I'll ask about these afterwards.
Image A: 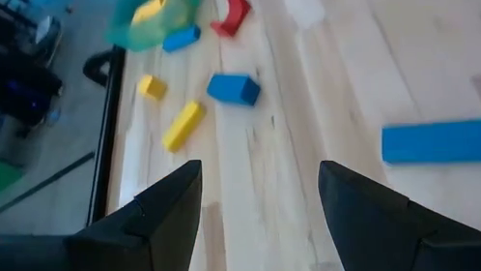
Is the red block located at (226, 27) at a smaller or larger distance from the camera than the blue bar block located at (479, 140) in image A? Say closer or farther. farther
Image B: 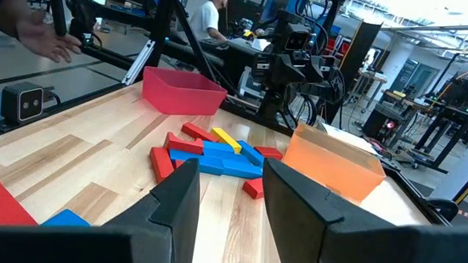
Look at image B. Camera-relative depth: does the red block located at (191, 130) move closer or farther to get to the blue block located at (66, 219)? closer
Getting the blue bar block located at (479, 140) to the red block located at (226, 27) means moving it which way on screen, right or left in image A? left
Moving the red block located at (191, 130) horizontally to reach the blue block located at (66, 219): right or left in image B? left
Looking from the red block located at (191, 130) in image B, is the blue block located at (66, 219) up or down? down
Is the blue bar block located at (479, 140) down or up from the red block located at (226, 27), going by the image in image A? down
